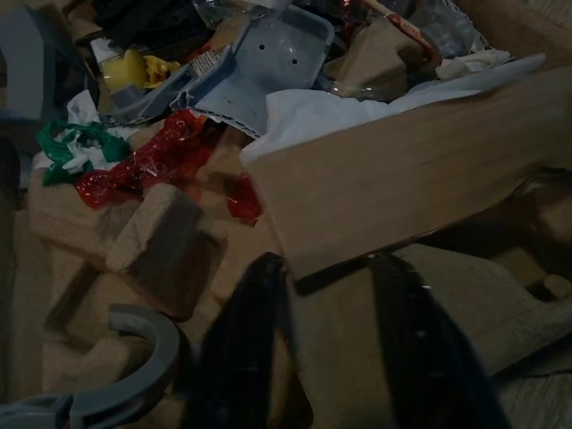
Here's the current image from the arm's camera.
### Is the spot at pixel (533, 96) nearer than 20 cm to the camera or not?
Yes.

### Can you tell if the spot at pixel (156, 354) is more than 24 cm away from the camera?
No.

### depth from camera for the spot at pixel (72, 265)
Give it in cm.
17.8 cm.

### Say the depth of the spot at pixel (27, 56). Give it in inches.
8.2 in.

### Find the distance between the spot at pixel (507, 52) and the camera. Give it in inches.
7.0 in.

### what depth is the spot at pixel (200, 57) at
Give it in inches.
7.8 in.

